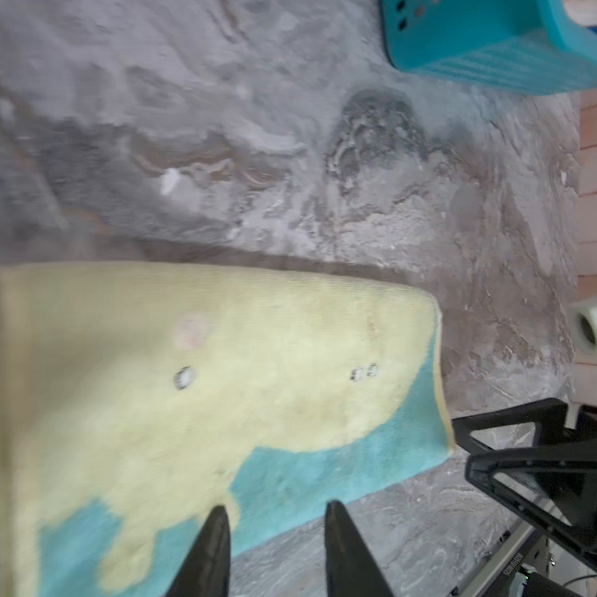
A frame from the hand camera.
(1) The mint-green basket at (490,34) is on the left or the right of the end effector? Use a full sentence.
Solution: The mint-green basket at (490,34) is positioned to the gripper's right.
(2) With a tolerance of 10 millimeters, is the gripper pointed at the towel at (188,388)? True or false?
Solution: False.
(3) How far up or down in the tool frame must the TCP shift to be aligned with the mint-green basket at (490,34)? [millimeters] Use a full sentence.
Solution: The gripper's vertical error to the mint-green basket at (490,34), expressed in its own frame, is 128 millimeters up.
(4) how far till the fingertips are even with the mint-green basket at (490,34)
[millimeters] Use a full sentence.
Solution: The gripper's remaining advance to be level with the mint-green basket at (490,34) is 180 millimeters.
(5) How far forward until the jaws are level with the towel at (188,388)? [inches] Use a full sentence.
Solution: Looking down the gripper's axis, the fingertips are behind the towel at (188,388) by 2.5 inches.
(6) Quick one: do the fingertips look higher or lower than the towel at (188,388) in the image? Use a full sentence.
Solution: In the image, the fingertips appear lower than the towel at (188,388).
